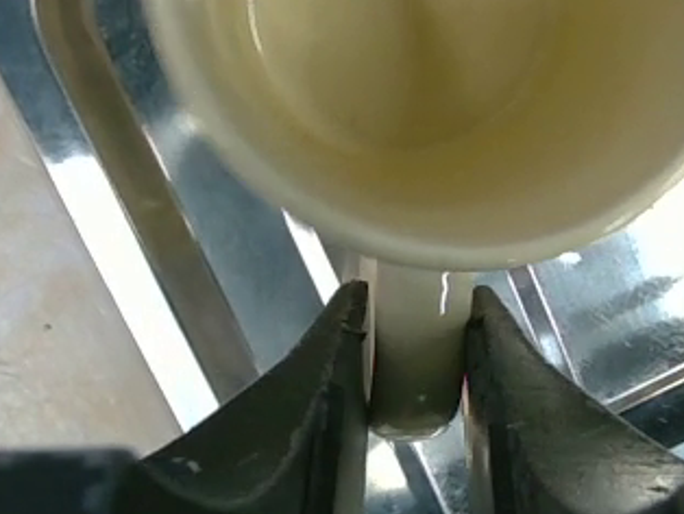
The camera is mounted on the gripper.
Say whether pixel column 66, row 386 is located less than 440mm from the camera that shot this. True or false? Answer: True
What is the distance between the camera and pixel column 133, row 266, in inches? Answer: 7.7
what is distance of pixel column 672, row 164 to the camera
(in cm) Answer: 10.1
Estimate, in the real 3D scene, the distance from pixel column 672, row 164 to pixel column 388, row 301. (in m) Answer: 0.047
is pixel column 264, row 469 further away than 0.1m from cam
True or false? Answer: False
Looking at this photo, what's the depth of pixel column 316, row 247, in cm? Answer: 20.2
